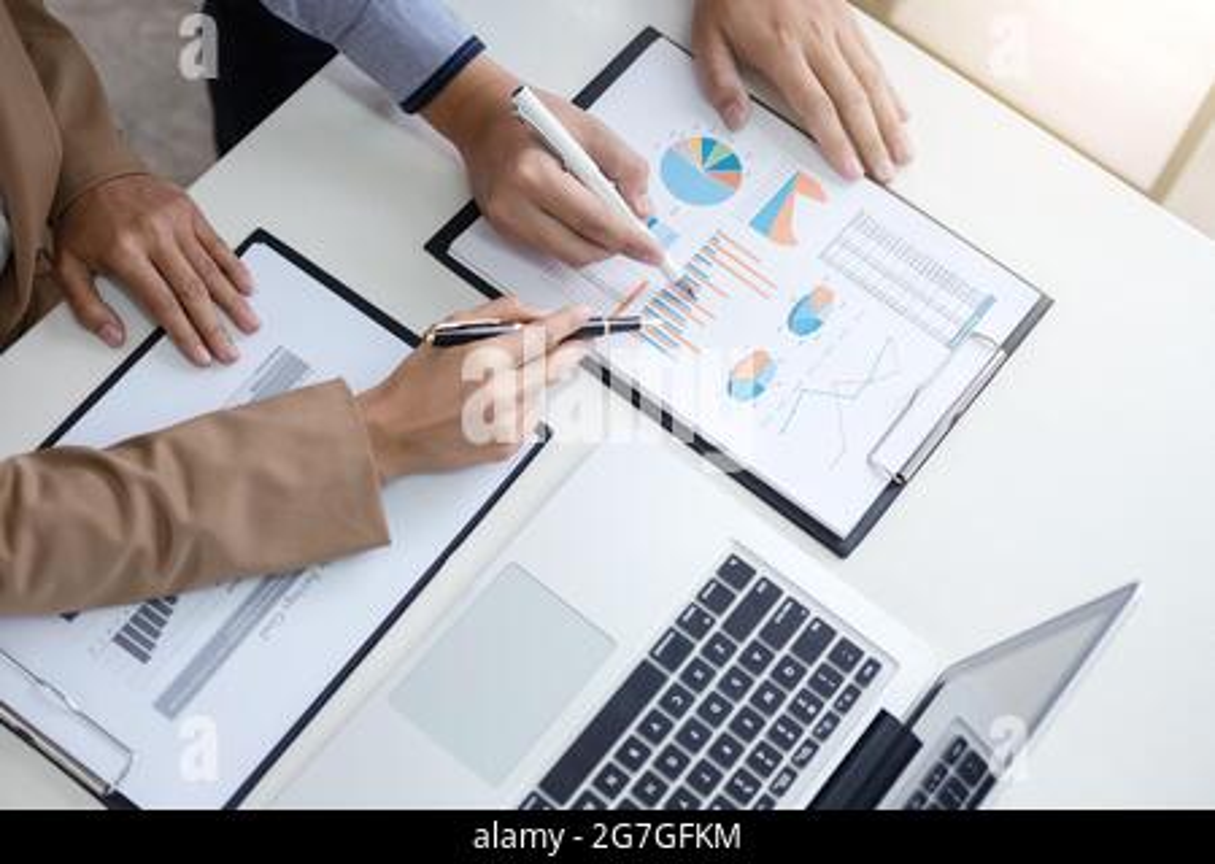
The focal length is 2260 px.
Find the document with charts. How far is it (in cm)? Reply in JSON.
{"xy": [776, 301], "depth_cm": 115.2}
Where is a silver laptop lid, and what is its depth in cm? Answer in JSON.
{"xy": [1016, 684], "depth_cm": 98.3}
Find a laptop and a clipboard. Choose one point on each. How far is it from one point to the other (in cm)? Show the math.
Laptop: pixel (687, 673), depth ≈ 107.2 cm
Clipboard: pixel (714, 449), depth ≈ 112.5 cm
Offset in the image plane ≈ 10.7 cm
Depth offset = 112.5 - 107.2 = 5.3 cm
Distance = sqrt(offset in the image plane^2 + depth offset^2) = sqrt(10.7^2 + 5.3^2) = 11.9 cm
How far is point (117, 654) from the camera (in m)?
1.060
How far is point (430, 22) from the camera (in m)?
1.175
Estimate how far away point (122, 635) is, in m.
1.065
